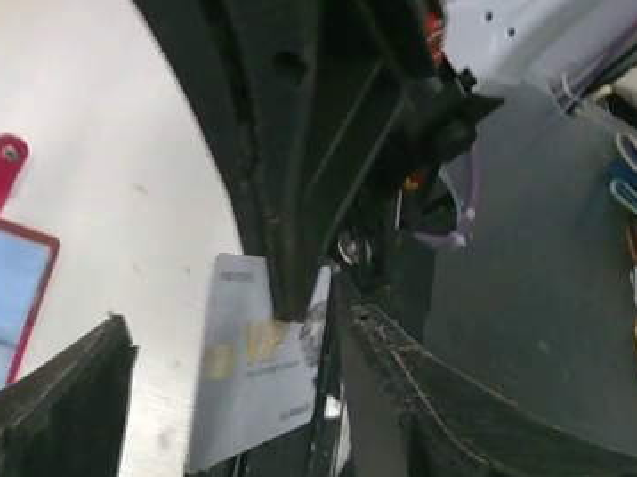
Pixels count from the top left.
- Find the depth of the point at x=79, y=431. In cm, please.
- 10.7 cm or so.
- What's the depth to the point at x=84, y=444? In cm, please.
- Close to 11.1 cm.
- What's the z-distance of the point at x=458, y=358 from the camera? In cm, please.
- 55.6 cm.
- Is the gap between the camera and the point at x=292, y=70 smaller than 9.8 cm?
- no
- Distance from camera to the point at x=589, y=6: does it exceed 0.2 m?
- yes
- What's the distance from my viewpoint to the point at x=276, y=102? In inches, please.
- The point at x=276, y=102 sits about 6.5 in away.
